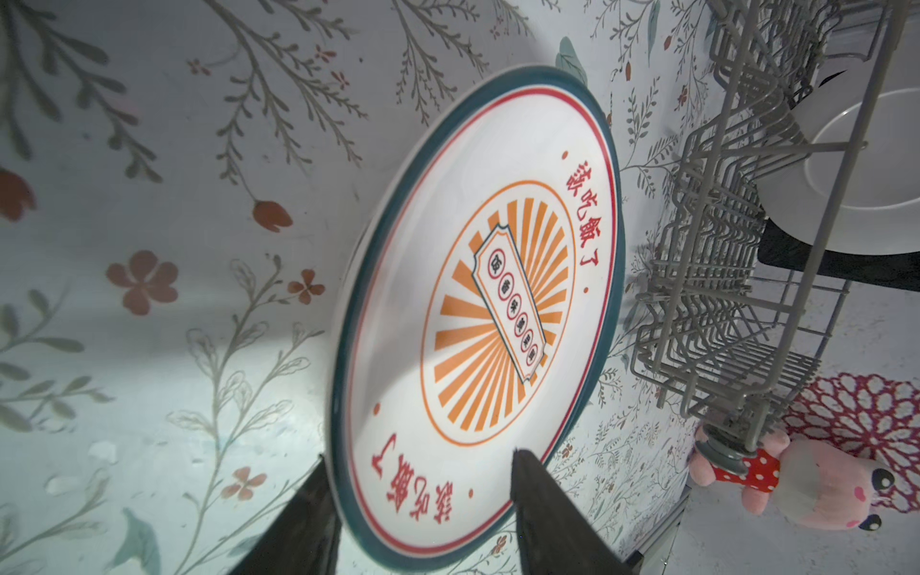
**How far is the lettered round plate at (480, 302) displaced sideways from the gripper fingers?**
Right 1.8 cm.

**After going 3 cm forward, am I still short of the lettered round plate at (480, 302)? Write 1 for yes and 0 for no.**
1

